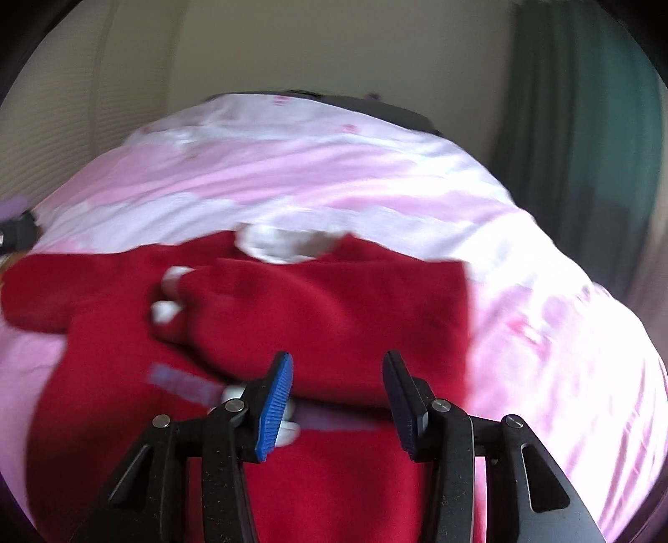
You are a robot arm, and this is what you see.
**the depth at point <309, 377>? Round it. Tell me briefly.**
Approximately 17 centimeters.

**Tell me the distance from the viewpoint to point <492, 229>. Round it. Tell me briefly.**
Estimated at 34 centimeters.

**Is the separation between point <338, 341> and the camera under 10 centimeters?**
No.

**From the camera, how far is point <389, 476>? Round it. Tell me briefly.**
I'd estimate 12 centimeters.

**I need to know: is point <427, 320> nearer the camera than point <477, 250> is?**
Yes.

**Find the distance between point <260, 99> and the camera. Round it. Tell me briefly.**
60 centimeters.

